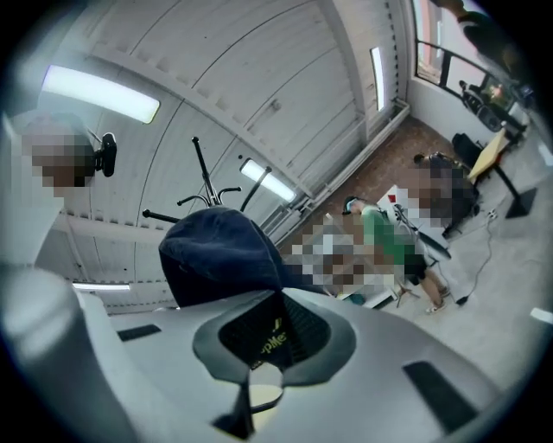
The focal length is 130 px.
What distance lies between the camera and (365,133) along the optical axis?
2.23 metres

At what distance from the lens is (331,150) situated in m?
2.38

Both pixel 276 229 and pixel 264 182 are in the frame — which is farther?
pixel 276 229

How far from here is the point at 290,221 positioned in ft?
10.42

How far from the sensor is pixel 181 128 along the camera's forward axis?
39.39 inches

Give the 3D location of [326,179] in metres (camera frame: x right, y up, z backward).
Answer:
(1.246, 1.171, -3.147)

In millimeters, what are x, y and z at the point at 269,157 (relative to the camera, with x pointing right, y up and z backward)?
(-114, 913, -1660)

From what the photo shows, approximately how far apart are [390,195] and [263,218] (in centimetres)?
262.3

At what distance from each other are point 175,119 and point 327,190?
9.500 feet

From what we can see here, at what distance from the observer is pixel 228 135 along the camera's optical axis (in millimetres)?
1336

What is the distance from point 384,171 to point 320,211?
1.83 meters

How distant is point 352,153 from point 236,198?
3068 mm

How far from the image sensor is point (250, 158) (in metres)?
1.38

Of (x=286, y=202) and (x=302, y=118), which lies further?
(x=286, y=202)

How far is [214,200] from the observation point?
0.38m

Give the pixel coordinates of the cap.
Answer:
(221, 254)

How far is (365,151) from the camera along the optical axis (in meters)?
2.47
